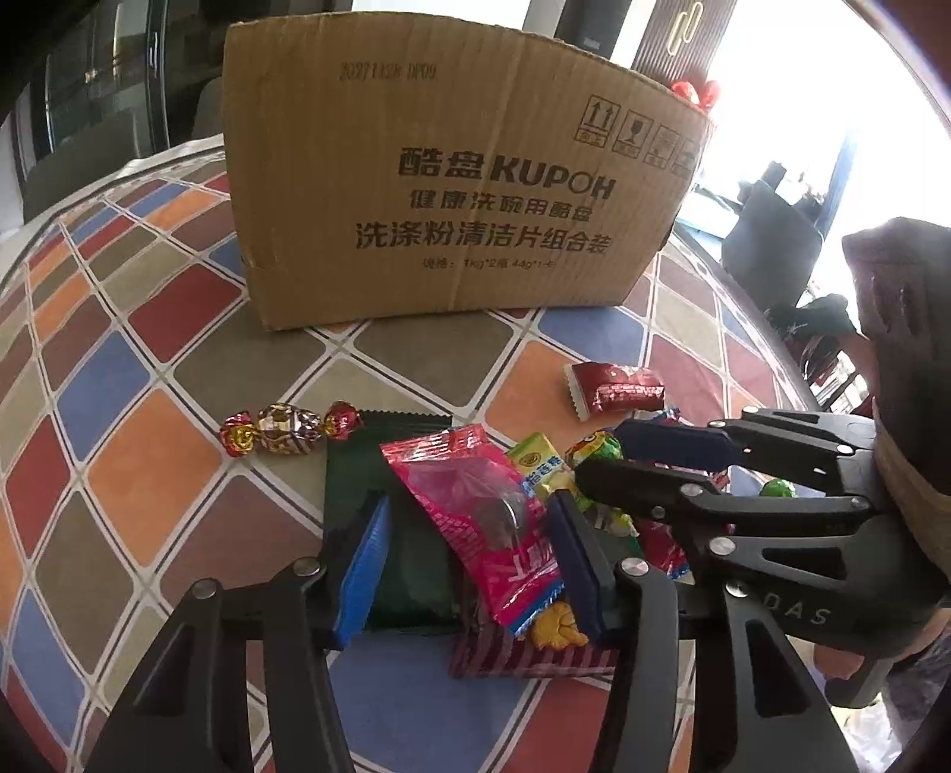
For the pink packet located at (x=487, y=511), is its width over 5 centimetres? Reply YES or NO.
NO
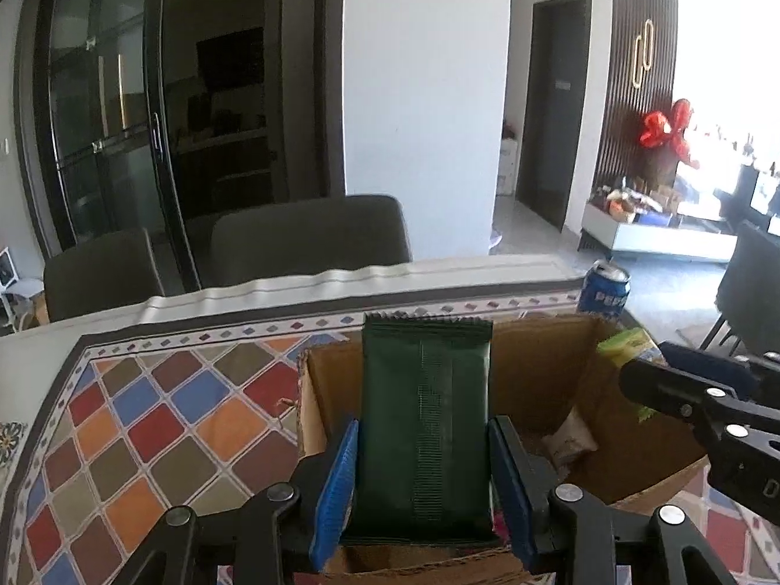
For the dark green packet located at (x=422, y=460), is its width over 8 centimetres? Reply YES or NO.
NO
